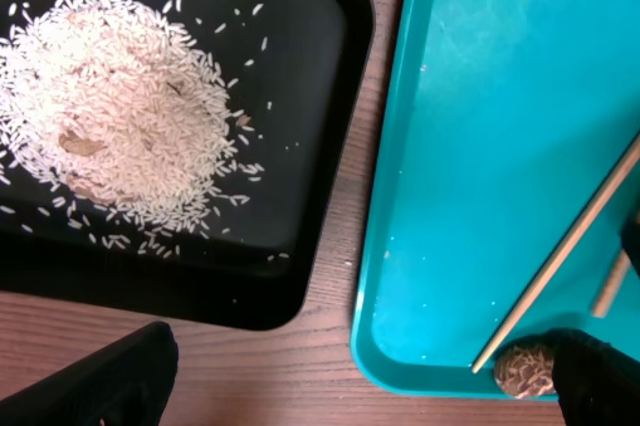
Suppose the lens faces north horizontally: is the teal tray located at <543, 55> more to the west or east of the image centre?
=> East
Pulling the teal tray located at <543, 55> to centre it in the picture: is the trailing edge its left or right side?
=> Right
